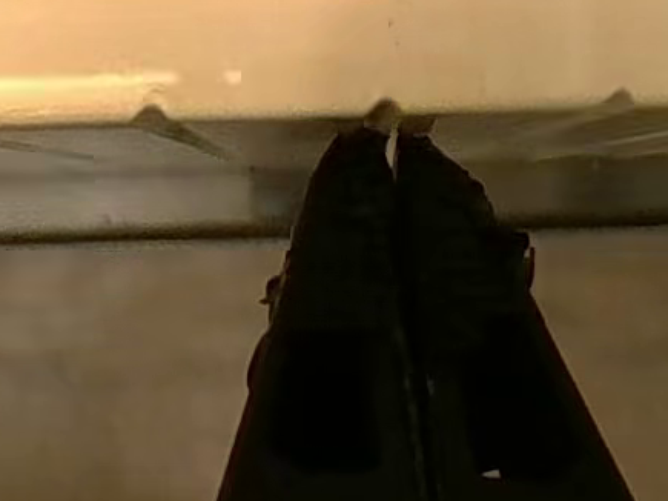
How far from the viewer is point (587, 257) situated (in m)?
0.512

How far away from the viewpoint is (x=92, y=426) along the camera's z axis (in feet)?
1.667

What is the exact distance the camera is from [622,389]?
51.2 cm

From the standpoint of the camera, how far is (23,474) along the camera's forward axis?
1.669 feet

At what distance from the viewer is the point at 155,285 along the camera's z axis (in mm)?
507

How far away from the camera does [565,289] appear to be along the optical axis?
0.511 m

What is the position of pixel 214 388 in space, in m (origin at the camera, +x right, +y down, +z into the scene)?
(-0.063, 0.070, 0.511)

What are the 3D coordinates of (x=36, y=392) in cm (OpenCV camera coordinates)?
(-15.5, 7.3, 50.7)

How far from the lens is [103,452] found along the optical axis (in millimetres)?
509

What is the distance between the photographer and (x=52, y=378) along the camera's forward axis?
50.7 cm

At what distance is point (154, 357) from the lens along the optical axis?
1.665 feet
